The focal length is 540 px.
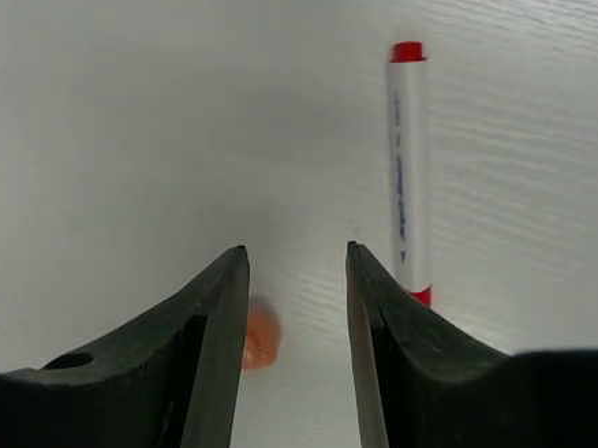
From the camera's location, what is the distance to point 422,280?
0.212m

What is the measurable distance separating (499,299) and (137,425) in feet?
0.598

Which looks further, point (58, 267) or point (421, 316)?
point (58, 267)

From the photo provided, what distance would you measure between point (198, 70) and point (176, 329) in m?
0.135

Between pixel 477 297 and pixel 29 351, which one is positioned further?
pixel 29 351

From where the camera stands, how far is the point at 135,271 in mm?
229

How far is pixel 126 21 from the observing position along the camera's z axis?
0.646 feet

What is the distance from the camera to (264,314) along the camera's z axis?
0.227 metres

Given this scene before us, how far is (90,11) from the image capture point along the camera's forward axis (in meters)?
0.197

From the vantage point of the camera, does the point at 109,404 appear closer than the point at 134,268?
Yes

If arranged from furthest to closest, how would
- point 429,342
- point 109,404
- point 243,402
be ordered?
point 243,402, point 429,342, point 109,404

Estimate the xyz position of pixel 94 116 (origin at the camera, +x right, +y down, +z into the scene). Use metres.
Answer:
(-0.080, -0.042, 0.210)

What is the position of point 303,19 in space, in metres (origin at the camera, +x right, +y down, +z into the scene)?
(0.002, -0.073, 0.189)

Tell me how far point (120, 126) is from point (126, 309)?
3.09 inches

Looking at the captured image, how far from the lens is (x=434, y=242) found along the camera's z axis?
0.210 meters

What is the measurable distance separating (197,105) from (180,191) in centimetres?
3.5

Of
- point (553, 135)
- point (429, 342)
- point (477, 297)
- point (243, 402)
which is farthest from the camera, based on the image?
point (243, 402)

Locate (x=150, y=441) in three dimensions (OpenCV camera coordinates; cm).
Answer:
(-1.7, 2.5, 6.5)

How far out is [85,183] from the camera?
219 mm

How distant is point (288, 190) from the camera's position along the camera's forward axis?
210 millimetres

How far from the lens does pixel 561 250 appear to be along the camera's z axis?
20.5 cm

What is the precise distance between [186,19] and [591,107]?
15.1 centimetres

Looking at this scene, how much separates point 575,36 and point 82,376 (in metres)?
0.188
